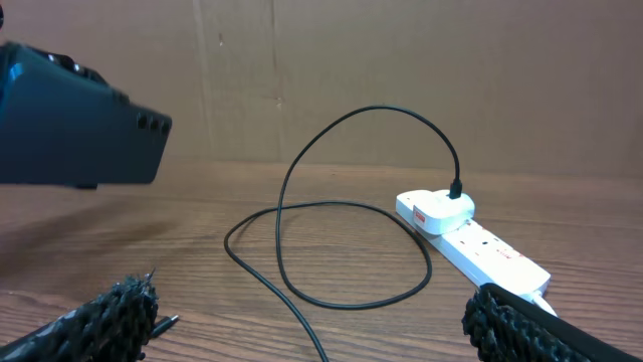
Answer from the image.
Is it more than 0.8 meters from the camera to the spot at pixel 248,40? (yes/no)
No
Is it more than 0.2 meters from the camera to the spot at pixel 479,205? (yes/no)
Yes
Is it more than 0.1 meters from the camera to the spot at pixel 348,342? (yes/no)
Yes
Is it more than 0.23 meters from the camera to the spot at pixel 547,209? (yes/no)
Yes
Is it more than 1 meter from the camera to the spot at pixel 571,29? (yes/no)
No
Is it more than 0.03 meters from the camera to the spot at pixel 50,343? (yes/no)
Yes
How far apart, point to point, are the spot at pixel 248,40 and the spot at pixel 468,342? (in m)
I'd say 0.540 meters.
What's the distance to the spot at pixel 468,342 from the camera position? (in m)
Roughly 0.282 meters.
